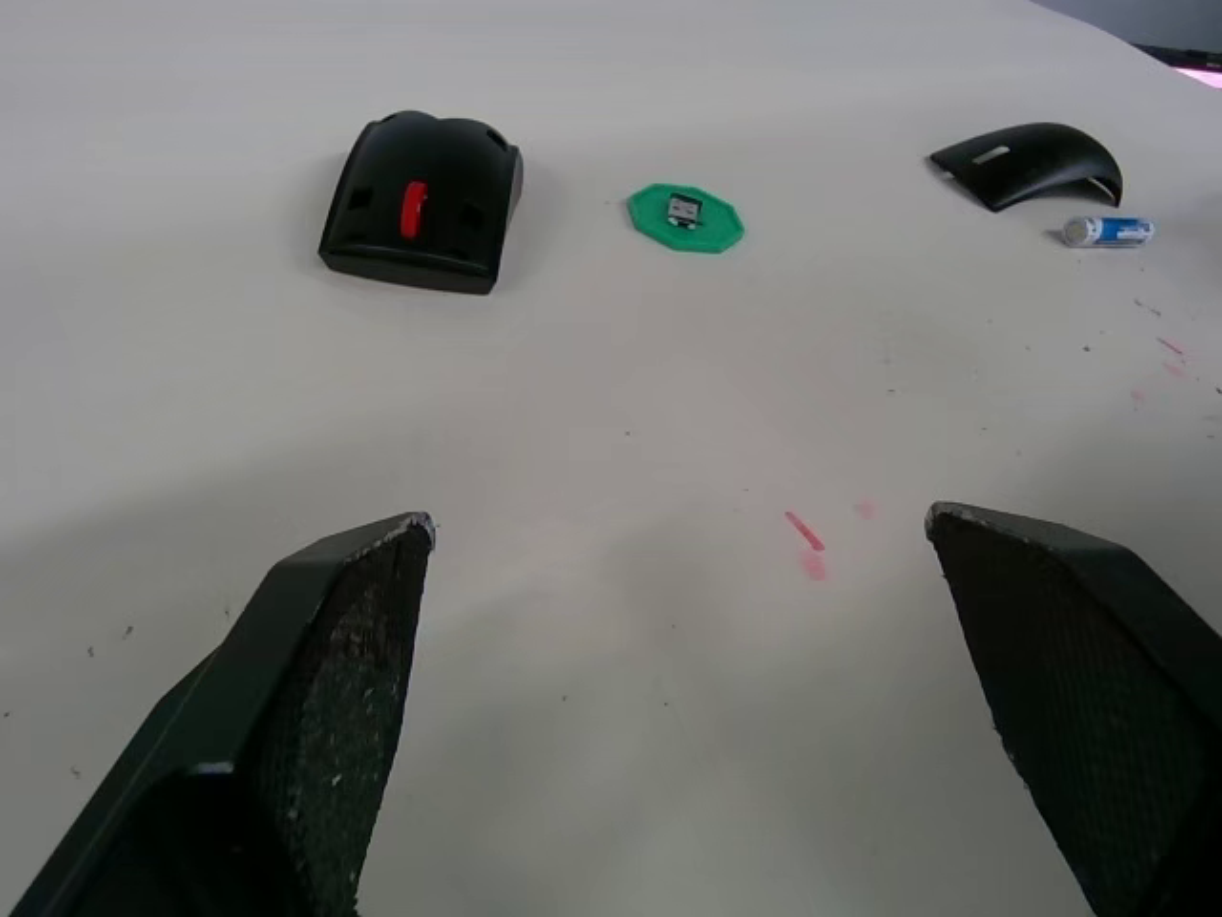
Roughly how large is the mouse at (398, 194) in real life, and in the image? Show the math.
Real size ≈ 5.9 cm
Edge pixels: (338, 182), (510, 217)
Size in the image = √((510 - 338)² + (217 - 182)²) = 176 px
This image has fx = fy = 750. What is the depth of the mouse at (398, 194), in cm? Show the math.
Depth = focal length · real size / size in the image = 750 · 5.9 / 176 = 25.1 cm
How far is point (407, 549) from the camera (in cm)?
9.5
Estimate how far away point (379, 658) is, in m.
0.082
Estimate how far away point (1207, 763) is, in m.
0.058
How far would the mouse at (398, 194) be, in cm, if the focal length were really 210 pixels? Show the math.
Depth = focal length · real size / size in the image = 210 · 5.9 / 176 = 7.0 cm
